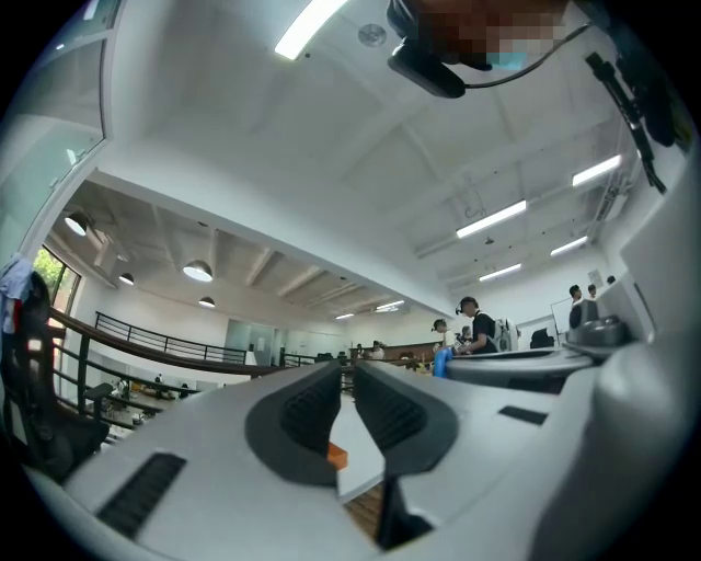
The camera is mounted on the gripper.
Q1. Range to the spot at pixel (x=455, y=304)?
A1. 5.50 m.

Q2. Would you say the spot at pixel (x=348, y=212) is behind the spot at pixel (x=497, y=306), depth-wise, from the camera's view?
A2. No.

Q3. From the camera, how far is the spot at pixel (x=236, y=253)?
A3. 4.20 m.

